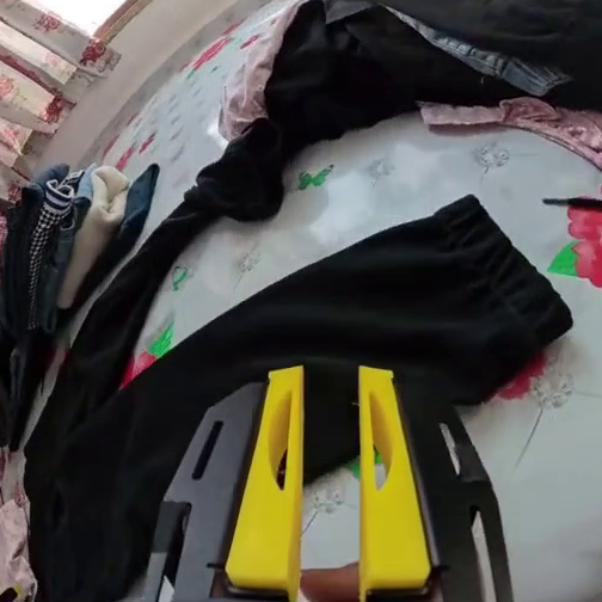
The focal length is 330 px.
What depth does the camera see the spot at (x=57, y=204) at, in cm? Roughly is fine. Roughly 80cm.
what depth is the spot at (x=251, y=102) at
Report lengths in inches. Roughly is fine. 24in.
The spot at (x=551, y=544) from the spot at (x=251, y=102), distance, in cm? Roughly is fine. About 79cm.
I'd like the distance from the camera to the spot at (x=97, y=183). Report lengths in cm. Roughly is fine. Somewhere near 96cm.
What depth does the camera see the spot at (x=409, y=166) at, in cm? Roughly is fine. 49cm from the camera.
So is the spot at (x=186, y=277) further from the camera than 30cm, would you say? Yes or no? Yes.
